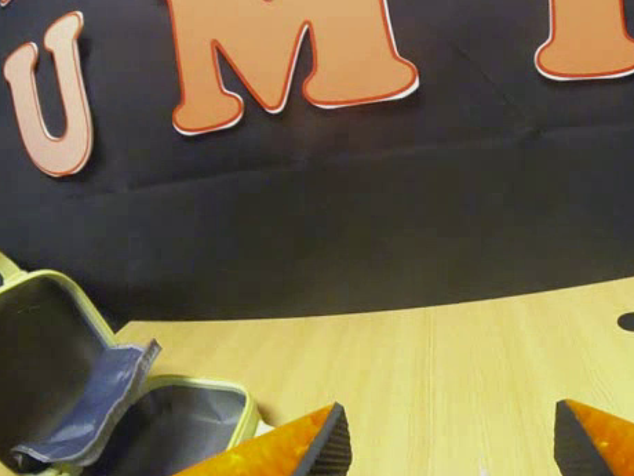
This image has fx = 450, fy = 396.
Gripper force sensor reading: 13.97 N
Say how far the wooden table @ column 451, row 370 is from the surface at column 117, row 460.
about 465 mm
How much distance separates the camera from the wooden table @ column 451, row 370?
about 533 mm
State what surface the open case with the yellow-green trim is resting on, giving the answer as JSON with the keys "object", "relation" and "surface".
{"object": "open case with yellow-green trim", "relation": "on", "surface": "light wooden table"}
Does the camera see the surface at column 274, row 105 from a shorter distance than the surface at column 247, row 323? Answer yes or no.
yes
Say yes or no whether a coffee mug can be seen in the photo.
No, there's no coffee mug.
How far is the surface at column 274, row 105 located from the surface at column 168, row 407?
about 496 mm
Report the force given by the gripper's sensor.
The gripper's force sensor reads 13.97 N.
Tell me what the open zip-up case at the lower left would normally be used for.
It would normally be used for storing and carrying things.
